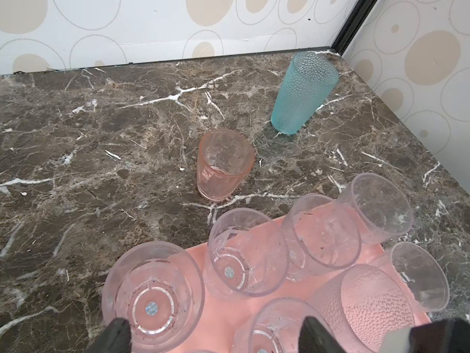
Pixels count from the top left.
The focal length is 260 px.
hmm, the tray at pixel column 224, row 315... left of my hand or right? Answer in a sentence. The tray at pixel column 224, row 315 is positioned to the gripper's right.
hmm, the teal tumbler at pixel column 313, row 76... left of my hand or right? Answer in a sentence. The teal tumbler at pixel column 313, row 76 is positioned to the gripper's right.
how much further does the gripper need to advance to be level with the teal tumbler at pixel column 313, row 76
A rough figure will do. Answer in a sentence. Along the gripper's pointing direction, the teal tumbler at pixel column 313, row 76 lies ahead of the fingertips by 37 cm.
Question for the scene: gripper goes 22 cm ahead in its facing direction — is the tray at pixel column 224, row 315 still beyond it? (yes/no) no
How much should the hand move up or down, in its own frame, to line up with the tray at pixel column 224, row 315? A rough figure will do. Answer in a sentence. For the arm to point straight at the tray at pixel column 224, row 315, its up/down shift in the end effector's frame is 17 cm down.
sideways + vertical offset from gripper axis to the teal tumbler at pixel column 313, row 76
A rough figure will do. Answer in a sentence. Aligning the claw with the teal tumbler at pixel column 313, row 76 in the gripper's frame takes 16 cm right and 5 cm up.
